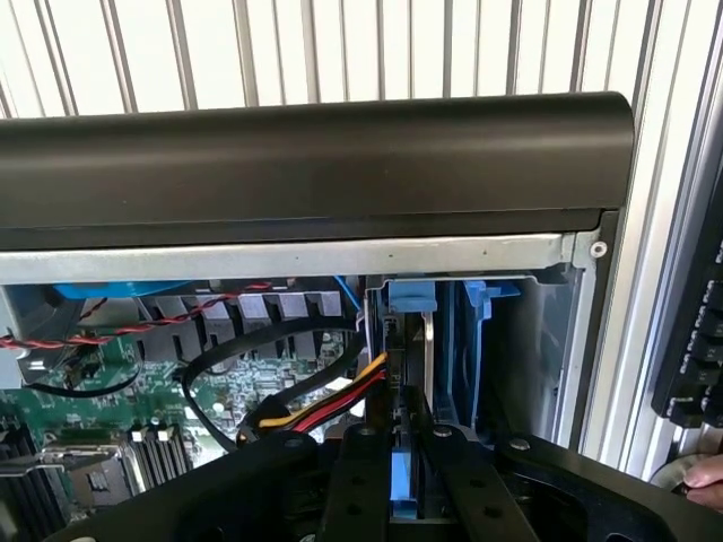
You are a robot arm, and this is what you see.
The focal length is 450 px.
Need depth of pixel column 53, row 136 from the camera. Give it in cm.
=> 12.9
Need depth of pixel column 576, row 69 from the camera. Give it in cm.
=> 27.3
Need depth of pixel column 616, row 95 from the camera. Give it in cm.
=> 12.3
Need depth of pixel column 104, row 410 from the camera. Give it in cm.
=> 35.2
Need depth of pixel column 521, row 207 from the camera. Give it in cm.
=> 12.6
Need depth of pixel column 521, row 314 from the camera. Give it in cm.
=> 20.2
